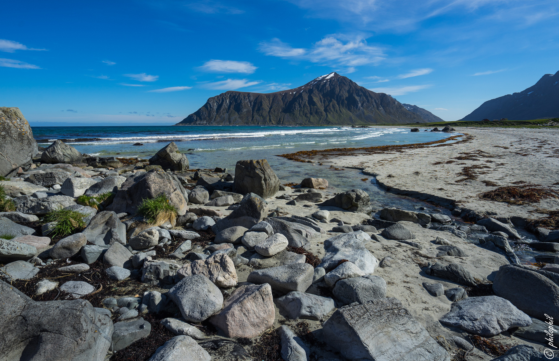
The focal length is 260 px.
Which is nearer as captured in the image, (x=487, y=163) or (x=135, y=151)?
(x=487, y=163)

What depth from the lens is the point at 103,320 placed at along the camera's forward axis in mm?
2699

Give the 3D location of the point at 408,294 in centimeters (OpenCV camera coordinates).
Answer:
(191, 169, 379)

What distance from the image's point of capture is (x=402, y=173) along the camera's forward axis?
45.9ft

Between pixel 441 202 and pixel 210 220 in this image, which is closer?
pixel 210 220

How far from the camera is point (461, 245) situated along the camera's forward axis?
577cm

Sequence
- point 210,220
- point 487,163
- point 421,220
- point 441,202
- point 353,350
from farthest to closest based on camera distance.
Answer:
point 487,163
point 441,202
point 421,220
point 210,220
point 353,350

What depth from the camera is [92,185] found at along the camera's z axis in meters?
7.79

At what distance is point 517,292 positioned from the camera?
3.55m

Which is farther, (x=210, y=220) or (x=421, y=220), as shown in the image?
(x=421, y=220)

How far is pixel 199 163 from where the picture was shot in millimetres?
20078

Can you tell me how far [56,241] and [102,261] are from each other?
4.79ft

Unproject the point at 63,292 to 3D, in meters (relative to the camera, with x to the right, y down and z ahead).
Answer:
(-2.88, 1.49, 3.42)

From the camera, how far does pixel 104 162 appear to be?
18.5 metres

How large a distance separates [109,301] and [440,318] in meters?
4.23

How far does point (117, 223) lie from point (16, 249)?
1.53 meters

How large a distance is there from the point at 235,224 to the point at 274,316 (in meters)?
2.98

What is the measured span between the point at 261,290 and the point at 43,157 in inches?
810

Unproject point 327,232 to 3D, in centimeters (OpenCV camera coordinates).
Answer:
(119, 129, 632)

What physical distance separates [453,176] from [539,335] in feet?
37.6

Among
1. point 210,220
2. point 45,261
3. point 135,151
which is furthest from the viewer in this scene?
point 135,151

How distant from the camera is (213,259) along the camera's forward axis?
3.82m

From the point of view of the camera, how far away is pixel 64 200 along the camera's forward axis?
247 inches
